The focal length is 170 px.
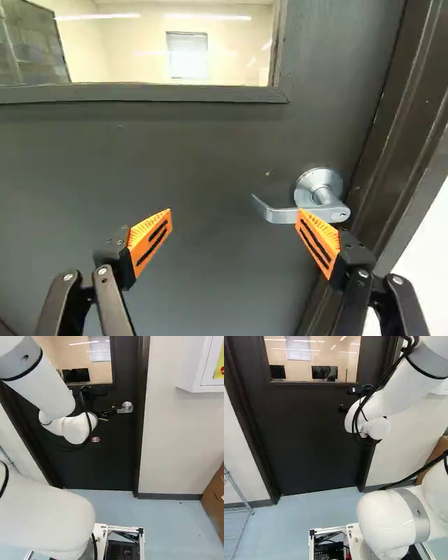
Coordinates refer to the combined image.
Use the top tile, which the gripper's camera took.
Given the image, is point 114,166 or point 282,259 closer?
point 114,166

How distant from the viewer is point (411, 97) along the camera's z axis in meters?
0.200

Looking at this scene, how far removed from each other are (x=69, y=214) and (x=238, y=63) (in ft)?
1.294

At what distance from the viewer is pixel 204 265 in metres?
0.371

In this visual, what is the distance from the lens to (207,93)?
0.754 ft

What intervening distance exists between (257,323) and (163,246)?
0.384 meters

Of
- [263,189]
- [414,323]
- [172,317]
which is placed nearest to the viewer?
[414,323]

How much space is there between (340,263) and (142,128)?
0.921ft

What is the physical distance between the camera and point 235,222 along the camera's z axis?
1.073 ft

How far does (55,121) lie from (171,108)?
174 mm

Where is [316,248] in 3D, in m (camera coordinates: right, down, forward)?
(0.073, 0.062, 0.141)

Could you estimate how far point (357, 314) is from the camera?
0.081 meters

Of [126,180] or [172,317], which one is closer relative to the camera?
[126,180]

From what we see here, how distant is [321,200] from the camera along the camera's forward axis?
0.273 m

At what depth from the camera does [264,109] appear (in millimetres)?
247

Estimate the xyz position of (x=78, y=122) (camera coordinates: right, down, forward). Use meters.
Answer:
(-0.224, -0.079, 0.242)

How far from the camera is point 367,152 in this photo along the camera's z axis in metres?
0.265

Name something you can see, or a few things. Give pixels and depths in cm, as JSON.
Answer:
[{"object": "lever handle", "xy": [281, 215], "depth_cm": 23.9}]
